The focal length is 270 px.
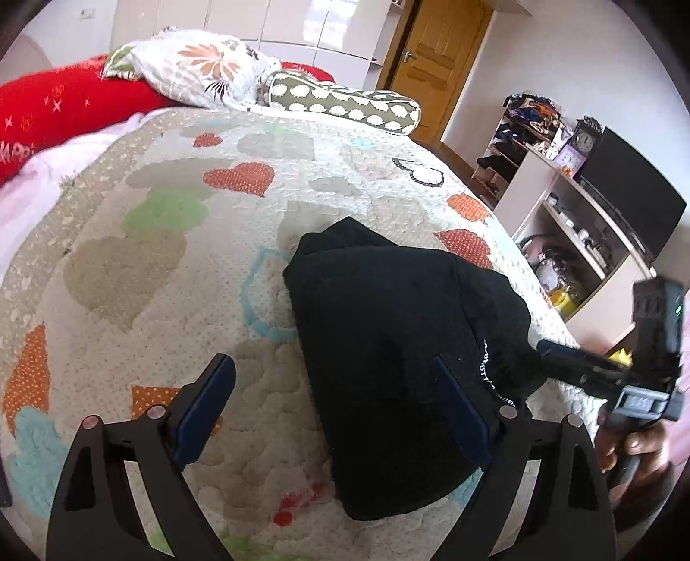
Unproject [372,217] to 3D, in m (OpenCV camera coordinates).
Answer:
(0.046, -0.075, 0.296)

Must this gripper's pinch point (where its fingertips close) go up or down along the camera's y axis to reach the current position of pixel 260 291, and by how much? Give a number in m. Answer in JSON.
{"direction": "up", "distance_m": 0.028}

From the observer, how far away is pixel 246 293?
189 millimetres

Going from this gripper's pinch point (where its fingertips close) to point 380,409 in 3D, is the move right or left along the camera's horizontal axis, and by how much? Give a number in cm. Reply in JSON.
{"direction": "right", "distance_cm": 2.5}

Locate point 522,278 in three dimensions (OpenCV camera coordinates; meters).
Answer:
(0.273, -0.006, 0.311)

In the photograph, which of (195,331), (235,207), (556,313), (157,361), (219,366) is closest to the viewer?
(219,366)

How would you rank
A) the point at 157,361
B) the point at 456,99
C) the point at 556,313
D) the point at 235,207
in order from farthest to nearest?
the point at 456,99 > the point at 556,313 > the point at 235,207 > the point at 157,361

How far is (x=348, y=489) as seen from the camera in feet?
0.337

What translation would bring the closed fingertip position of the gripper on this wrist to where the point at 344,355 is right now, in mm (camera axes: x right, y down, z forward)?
(7, 5, 9)

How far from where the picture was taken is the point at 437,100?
7.402ft

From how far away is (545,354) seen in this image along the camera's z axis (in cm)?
14.0

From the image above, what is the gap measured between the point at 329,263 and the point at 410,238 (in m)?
0.147

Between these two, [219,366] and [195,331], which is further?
[195,331]

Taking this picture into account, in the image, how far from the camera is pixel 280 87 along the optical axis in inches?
19.19

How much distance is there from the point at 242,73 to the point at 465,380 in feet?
2.533

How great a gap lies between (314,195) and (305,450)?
26.2cm

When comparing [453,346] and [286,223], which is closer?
[453,346]

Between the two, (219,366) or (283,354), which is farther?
(283,354)

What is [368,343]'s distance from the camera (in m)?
0.143

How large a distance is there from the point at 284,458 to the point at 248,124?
1.665ft

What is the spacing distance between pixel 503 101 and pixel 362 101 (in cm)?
235.0

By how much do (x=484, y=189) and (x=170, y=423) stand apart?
244.6 cm

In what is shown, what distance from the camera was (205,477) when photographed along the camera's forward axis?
0.101 m

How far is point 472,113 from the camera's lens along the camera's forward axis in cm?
213.7

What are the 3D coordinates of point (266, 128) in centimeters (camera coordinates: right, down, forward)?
(-11.6, -27.3, 40.4)

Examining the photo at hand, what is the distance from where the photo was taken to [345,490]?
0.103 meters

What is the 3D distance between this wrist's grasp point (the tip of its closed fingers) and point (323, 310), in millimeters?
33
